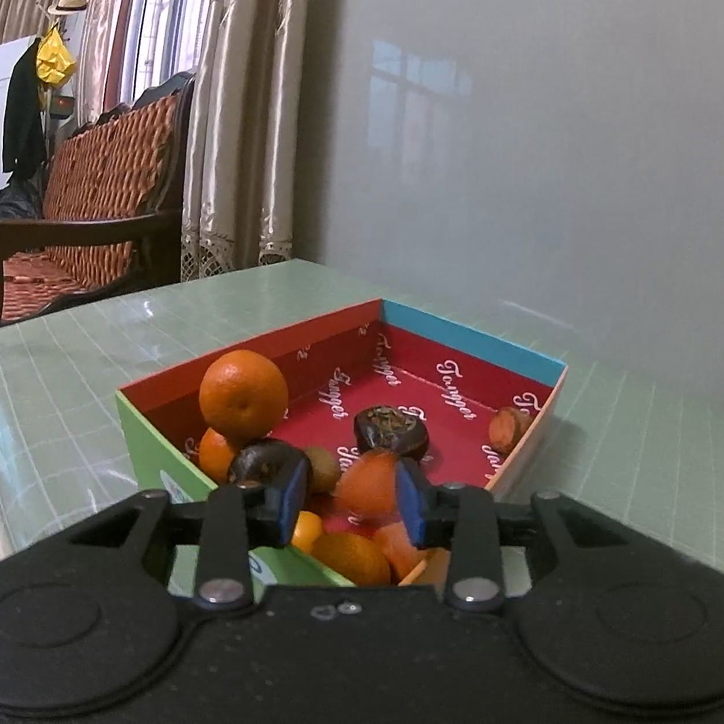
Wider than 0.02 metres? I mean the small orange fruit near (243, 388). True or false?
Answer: True.
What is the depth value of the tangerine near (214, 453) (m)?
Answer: About 0.210 metres.
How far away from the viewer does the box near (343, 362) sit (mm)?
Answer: Around 348 millimetres.
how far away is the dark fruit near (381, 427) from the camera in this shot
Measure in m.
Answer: Somewhere near 0.248 metres.
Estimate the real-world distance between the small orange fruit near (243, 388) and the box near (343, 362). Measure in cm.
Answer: Close to 16.6 centimetres.
